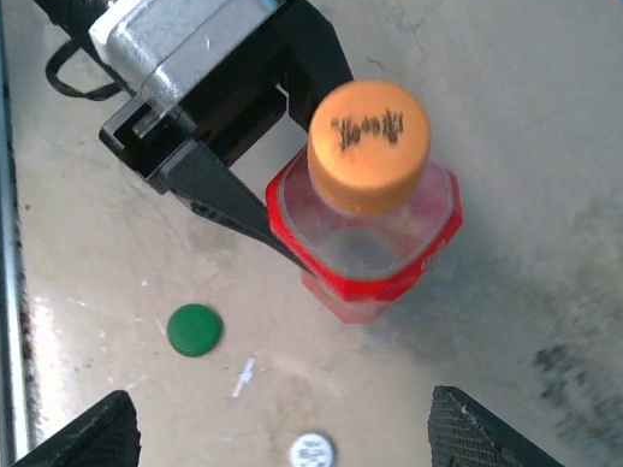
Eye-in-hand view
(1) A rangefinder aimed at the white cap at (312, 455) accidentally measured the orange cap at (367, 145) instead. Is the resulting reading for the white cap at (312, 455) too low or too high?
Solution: too low
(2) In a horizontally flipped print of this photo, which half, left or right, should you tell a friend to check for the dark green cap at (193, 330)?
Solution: right
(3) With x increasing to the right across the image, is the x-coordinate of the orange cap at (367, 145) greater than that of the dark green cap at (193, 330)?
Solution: yes
